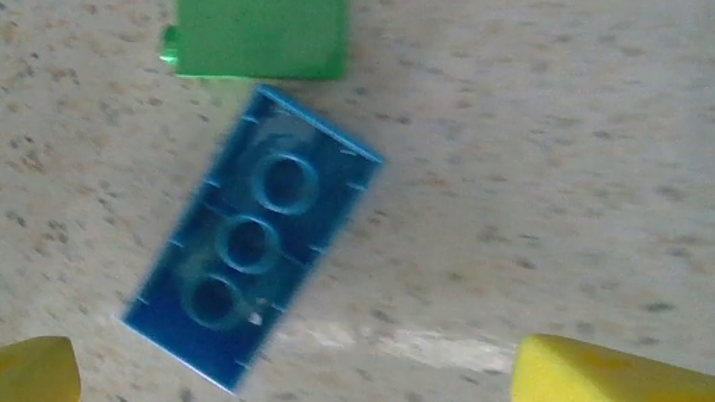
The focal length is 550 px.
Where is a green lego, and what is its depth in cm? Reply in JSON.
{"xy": [256, 4], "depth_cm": 12.1}
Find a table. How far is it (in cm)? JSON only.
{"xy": [564, 171], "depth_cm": 13.2}
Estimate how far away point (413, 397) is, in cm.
14.4
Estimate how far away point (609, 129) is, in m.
0.130
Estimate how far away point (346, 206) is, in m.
0.116
